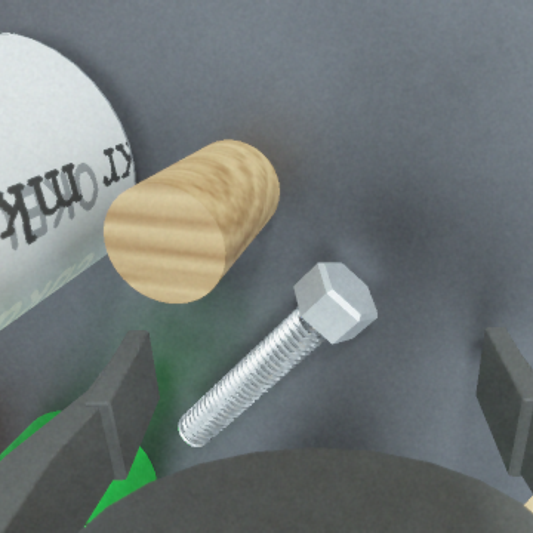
Prompt: Is the cylinder seen at [191, 221] to the gripper's left or to its right?
Response: Left

Prompt: What's the distance between the gripper's fingertips and pixel [320, 37]?
Response: 81 millimeters

Prompt: fingertips to pixel [326, 422], forward component along the tool axis only?
Response: 17 millimeters

Prompt: you need to point at the cylinder seen at [191, 221] - up or down in your camera picture?
Response: Up

Prompt: Lateral offset, tool tip to pixel [326, 422]?
Response: 3 millimeters to the right

Prompt: How far should the end effector advance along its axis to be level with pixel [489, 273]?
Response: 10 millimeters

